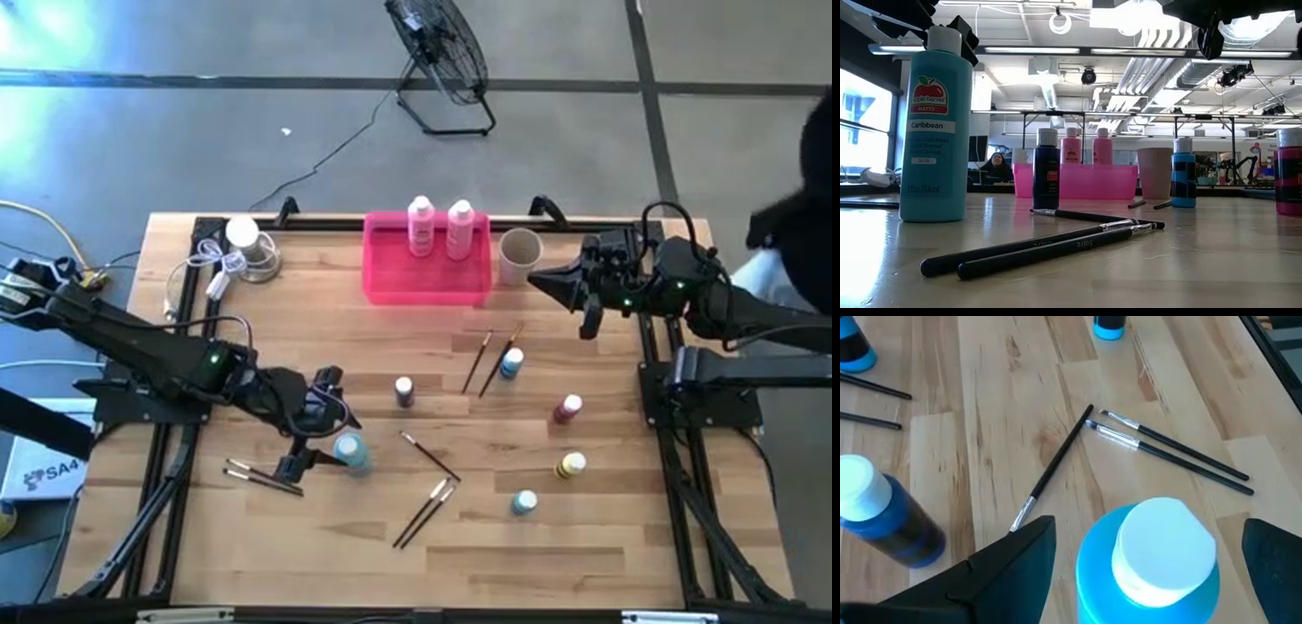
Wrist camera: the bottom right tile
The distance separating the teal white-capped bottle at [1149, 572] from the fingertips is 2.0 cm.
